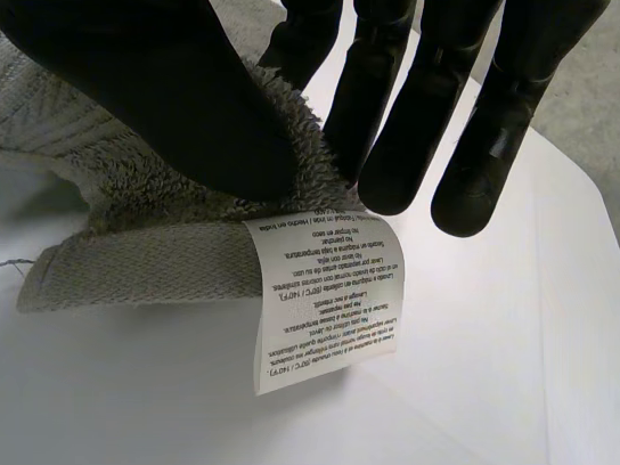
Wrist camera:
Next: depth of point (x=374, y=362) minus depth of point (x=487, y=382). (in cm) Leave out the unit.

-3.0

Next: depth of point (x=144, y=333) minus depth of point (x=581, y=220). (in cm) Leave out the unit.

-31.3

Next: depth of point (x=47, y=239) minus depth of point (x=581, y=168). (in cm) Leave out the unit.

-47.4

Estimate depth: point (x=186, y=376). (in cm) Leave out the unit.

13.1

